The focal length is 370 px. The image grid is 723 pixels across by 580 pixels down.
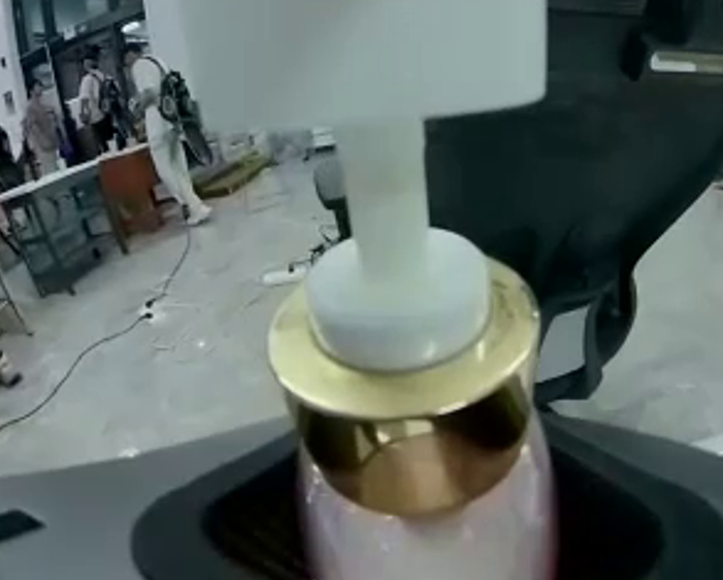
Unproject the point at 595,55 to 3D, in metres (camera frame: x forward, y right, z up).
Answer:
(0.194, 0.159, 0.161)

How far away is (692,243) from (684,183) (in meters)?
1.67

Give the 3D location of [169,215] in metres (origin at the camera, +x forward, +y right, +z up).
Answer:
(3.482, -1.887, 0.673)

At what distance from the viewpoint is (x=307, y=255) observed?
86.69 inches

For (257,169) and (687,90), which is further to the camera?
(257,169)

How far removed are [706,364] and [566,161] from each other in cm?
111.6

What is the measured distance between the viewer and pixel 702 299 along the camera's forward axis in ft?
3.61

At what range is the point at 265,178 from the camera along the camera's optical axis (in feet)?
14.00

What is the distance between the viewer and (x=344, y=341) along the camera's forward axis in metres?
0.05

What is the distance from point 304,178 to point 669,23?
4.00 meters

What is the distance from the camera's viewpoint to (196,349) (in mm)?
1584

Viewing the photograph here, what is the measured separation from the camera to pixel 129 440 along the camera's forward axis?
3.907 feet

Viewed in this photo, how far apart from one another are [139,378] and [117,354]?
11.48 inches

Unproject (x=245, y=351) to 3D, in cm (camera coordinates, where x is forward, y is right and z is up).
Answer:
(150.6, -46.4, -24.9)

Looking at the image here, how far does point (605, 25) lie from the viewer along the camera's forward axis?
6.99 inches

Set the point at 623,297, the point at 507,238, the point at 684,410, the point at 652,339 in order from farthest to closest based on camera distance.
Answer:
the point at 652,339, the point at 684,410, the point at 623,297, the point at 507,238

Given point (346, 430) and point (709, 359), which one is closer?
point (346, 430)

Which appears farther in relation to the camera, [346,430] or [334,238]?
[334,238]

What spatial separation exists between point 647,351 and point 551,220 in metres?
0.99

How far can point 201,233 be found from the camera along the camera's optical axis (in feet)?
9.55

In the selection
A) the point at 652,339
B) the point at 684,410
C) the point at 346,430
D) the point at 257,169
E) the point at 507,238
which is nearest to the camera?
the point at 346,430

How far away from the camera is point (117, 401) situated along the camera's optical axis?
53.97 inches

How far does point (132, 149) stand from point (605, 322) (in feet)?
12.22
